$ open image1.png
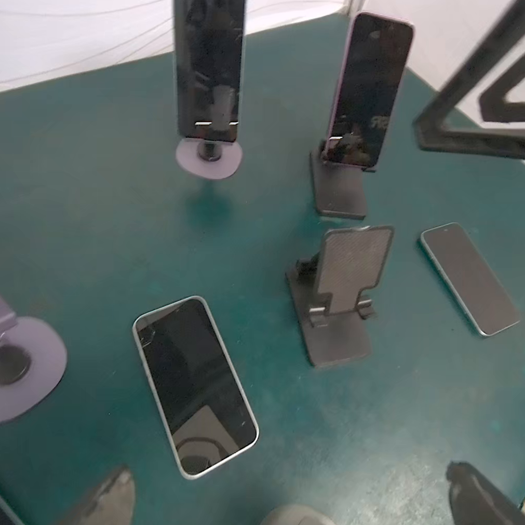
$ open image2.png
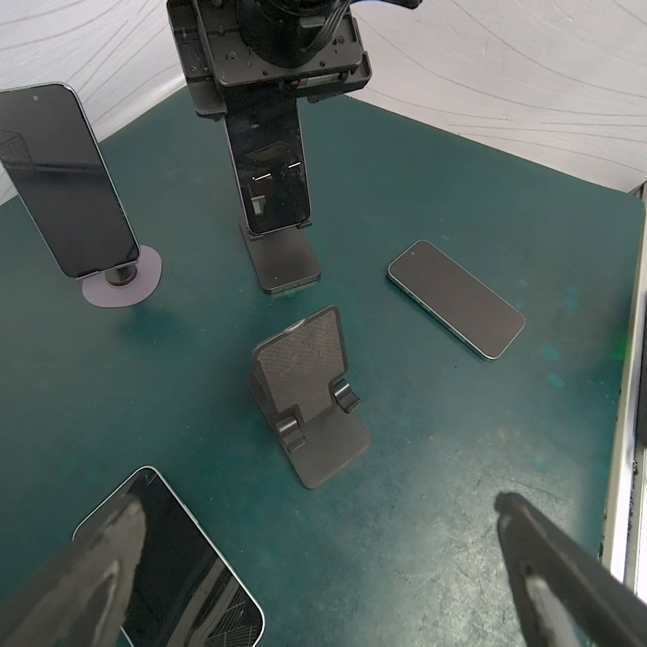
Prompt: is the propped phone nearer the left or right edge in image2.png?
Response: Left.

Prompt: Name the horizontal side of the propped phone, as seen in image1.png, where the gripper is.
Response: Left.

